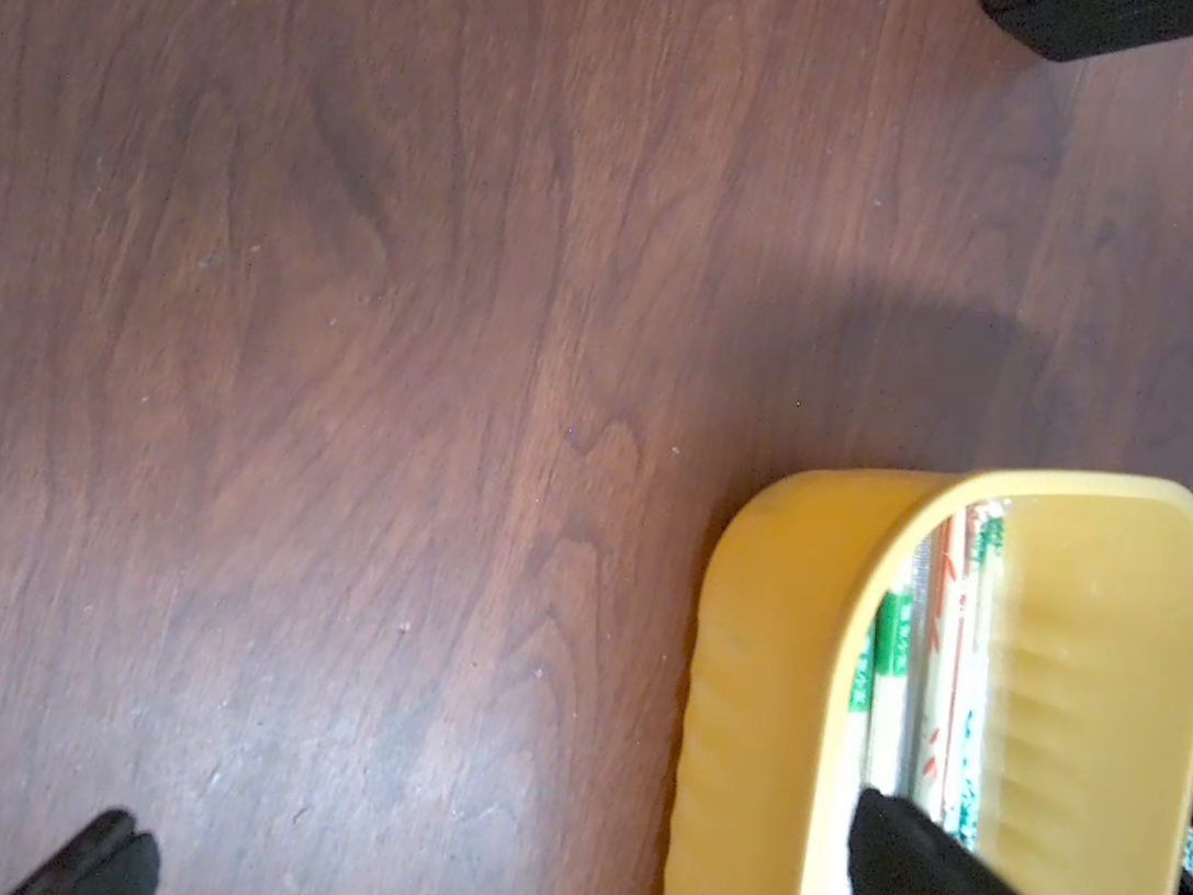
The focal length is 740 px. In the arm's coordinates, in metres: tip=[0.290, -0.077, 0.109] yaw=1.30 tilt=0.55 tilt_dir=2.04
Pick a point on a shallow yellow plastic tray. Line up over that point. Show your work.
Shallow yellow plastic tray: at (1109, 631)
Where the gripper would land: (353, 574)
Gap right in the picture ≈ 0.245 m
Gap up in the picture ≈ -0.041 m
Picture right, in the arm's axes = (cos(yaw), sin(yaw)) = (cos(1.30), sin(1.30)) = (0.267, 0.964)
Picture up, in the arm's axes = (-sin(yaw), cos(yaw)) = (-0.964, 0.267)
Move = gap right × picture right + gap up × picture up = 0.245 × (0.267, 0.964) + (-0.041) × (-0.964, 0.267) = (0.105, 0.225) m
New position = tip + move = (0.290, -0.077) + (0.105, 0.225) = (0.395, 0.148) m
Length of the move = √(0.105² + 0.225²) = 0.248 m
Lined up to begin with (within 0.02 m)? 0.248 ≥ 0.02, so no
